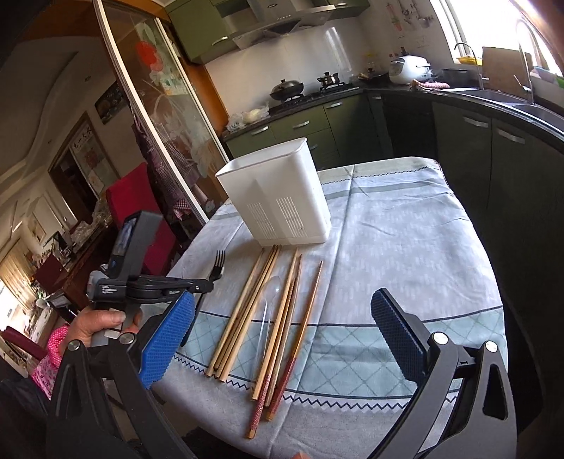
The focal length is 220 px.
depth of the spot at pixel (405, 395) About 13.2 cm from the camera.
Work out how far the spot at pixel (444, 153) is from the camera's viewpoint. About 79.3 cm.
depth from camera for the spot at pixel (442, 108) The camera is 63.7 cm from the spot at pixel (442, 108).
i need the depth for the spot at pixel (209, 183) Looks like 128.0 cm.
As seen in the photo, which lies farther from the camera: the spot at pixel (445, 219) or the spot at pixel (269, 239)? The farther one is the spot at pixel (269, 239).
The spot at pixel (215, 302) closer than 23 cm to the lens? no
